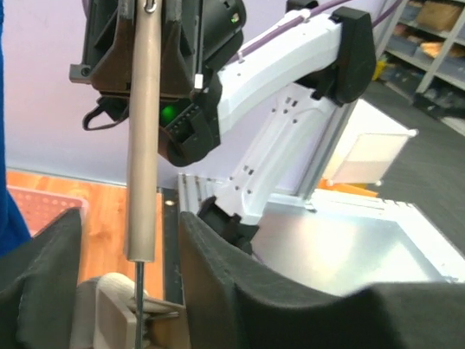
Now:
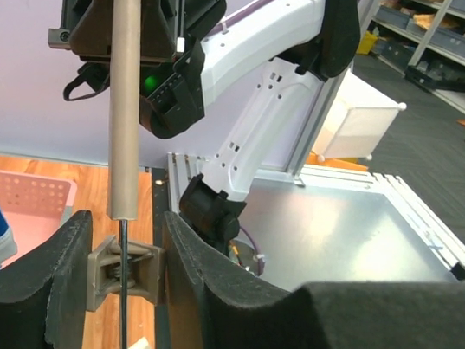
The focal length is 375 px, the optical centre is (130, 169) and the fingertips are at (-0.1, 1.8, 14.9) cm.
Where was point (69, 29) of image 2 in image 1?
[90, 65]
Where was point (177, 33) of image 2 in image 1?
[195, 70]
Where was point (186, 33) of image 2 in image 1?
[204, 67]
